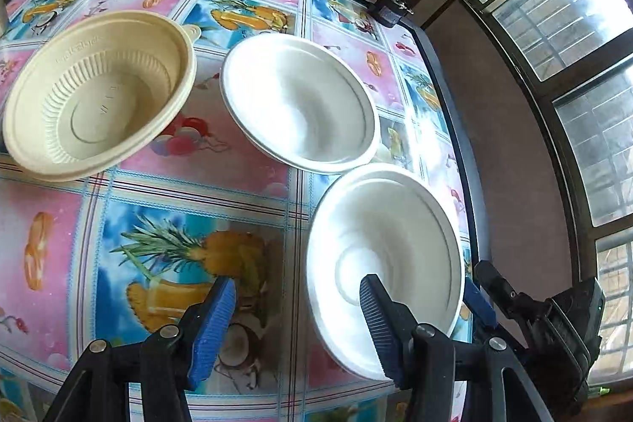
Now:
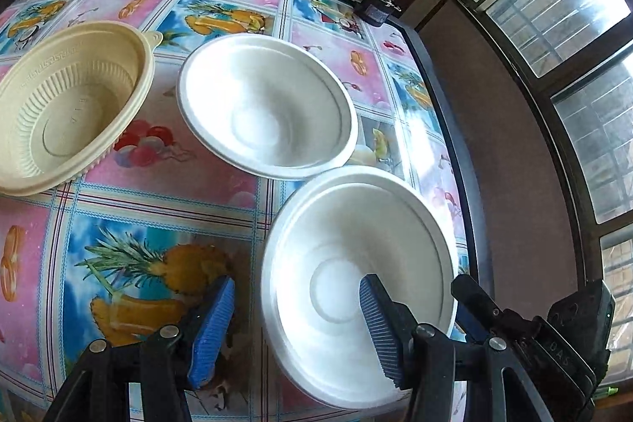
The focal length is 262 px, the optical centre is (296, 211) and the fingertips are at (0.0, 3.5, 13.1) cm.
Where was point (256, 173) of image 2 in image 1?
[294, 165]
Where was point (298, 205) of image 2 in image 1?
[330, 198]
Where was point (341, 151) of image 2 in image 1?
[367, 150]
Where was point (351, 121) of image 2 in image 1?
[374, 122]
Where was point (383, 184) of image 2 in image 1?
[404, 181]
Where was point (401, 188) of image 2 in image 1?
[419, 185]
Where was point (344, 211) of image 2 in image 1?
[368, 204]
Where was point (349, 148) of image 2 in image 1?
[373, 147]
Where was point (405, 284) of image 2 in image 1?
[418, 273]
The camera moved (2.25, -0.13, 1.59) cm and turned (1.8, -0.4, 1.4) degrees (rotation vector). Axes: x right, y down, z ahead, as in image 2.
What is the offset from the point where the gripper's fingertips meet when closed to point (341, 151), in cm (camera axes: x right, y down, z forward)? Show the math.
Match in image 1: (367, 150)
Lens distortion: too large to triangulate
Depth ≈ 16.7 cm
Right of the camera ≈ 3.0 cm
Down from the camera ≈ -3.9 cm
From the fingertips = (right, down, depth) - fingertips = (3.0, -3.9, 16.7) - (0.0, 3.5, 13.1) = (3.0, -7.4, 3.6) cm
Is that point where the fingertips would close? no
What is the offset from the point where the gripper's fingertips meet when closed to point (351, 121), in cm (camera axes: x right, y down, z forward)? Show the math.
Match in image 1: (374, 122)
Lens distortion: too large to triangulate
Depth ≈ 18.3 cm
Right of the camera ≈ 4.0 cm
Down from the camera ≈ -6.6 cm
From the fingertips = (right, down, depth) - fingertips = (4.0, -6.6, 18.3) - (0.0, 3.5, 13.1) = (4.0, -10.1, 5.2) cm
Is that point where the fingertips would close? no
